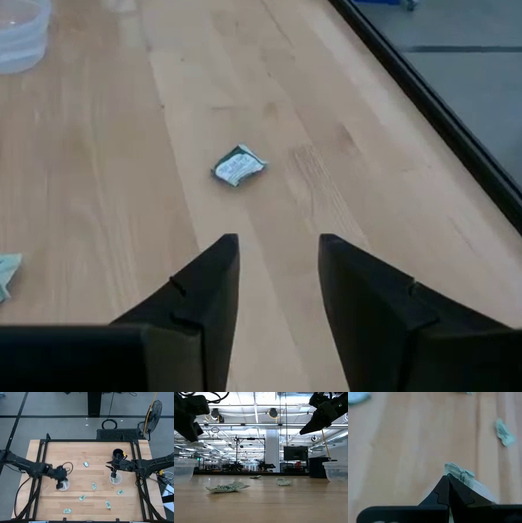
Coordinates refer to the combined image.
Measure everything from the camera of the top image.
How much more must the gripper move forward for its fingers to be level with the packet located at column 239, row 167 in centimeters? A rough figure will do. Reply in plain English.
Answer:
Looks like 23 centimetres.
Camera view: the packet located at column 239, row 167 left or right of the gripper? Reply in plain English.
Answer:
Looks like left.
